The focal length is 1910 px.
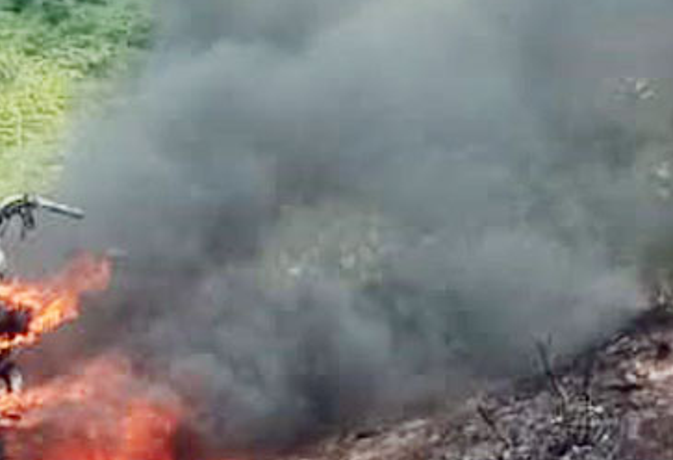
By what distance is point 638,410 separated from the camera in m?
8.35

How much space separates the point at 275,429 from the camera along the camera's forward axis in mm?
9203

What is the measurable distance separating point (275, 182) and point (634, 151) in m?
1.86

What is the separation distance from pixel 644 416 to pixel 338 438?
1.71 metres

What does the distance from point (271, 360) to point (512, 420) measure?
1.21 meters

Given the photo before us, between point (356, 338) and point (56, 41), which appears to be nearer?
point (356, 338)

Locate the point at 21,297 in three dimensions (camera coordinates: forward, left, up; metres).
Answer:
(8.16, 1.35, -0.29)

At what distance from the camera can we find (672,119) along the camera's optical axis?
32.7ft

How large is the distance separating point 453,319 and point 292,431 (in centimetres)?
97

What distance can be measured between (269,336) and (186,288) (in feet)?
1.75

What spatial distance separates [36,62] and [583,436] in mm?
10684

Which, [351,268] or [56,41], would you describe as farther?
[56,41]

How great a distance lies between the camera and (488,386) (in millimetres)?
9286

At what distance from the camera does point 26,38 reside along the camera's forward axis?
61.5 feet

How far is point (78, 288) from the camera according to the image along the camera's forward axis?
8768 mm

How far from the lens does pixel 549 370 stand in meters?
8.98

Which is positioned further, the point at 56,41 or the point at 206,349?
the point at 56,41

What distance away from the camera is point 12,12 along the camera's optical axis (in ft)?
63.8

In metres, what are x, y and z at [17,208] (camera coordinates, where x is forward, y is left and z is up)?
(8.27, 1.39, 0.09)

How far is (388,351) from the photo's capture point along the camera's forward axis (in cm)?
941

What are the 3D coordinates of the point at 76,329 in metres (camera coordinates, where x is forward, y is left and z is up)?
(8.98, 1.22, -0.47)
